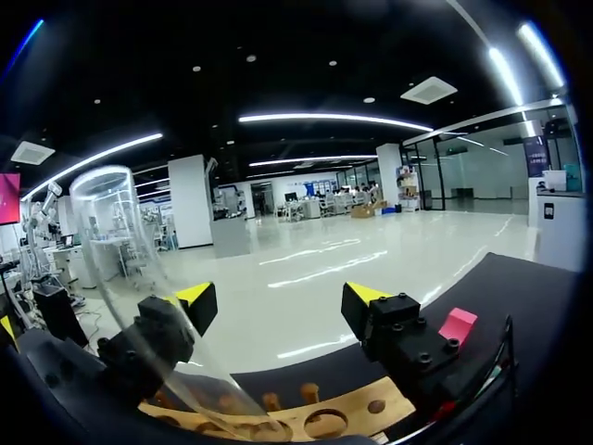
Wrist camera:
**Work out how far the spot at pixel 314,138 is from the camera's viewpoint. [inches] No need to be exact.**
197 in.

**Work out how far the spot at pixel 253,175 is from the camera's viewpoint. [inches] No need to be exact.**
213 in.

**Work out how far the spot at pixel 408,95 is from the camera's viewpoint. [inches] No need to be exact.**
113 in.

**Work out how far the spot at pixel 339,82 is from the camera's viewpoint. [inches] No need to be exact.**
114 in.

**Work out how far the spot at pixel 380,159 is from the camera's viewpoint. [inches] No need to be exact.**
219 in.

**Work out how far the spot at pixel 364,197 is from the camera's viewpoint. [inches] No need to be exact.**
224 in.

